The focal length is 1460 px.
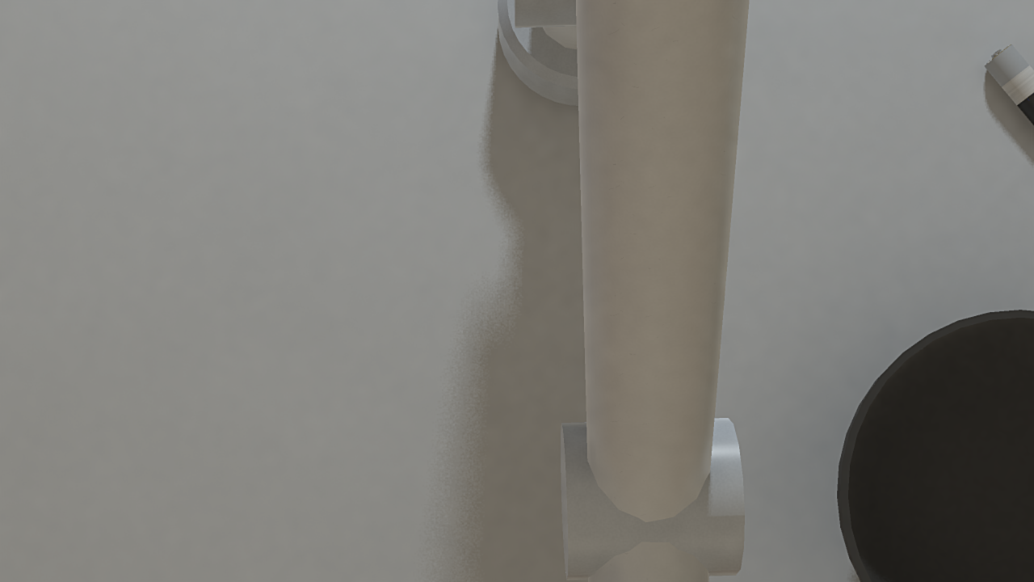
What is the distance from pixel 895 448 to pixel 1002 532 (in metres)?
0.056

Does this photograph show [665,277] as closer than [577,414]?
Yes

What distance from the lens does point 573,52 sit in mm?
594

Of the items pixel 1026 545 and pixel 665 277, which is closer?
pixel 665 277

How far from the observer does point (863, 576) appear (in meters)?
0.542

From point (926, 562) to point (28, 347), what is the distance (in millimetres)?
384

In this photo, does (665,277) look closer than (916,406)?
Yes

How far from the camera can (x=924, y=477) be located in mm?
604

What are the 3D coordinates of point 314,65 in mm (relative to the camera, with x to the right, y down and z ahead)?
(-87, -97, 629)

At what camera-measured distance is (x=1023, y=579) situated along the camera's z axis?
1.956 feet

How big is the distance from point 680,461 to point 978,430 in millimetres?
199

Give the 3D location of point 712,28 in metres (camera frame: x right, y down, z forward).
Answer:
(0.045, -0.061, 0.338)

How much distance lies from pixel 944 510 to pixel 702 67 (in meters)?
0.323

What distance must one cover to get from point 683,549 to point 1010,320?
16.7 centimetres

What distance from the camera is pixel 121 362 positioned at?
0.613 meters

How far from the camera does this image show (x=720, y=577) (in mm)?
602

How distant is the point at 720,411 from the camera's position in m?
0.611

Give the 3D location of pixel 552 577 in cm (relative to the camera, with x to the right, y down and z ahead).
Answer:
(1.5, 11.8, 60.2)

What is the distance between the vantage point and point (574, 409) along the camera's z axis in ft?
2.004

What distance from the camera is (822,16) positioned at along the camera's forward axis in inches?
24.91

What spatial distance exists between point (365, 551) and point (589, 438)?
0.531ft
